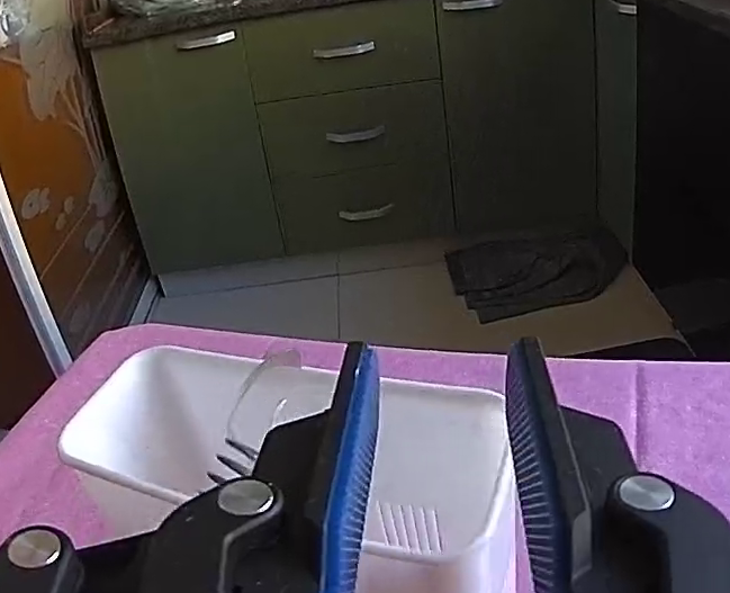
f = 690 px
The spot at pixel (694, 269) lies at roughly 1.30 metres from the camera.
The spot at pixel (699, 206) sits 1.22 metres from the camera.
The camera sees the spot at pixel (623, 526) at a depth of 0.08 metres.
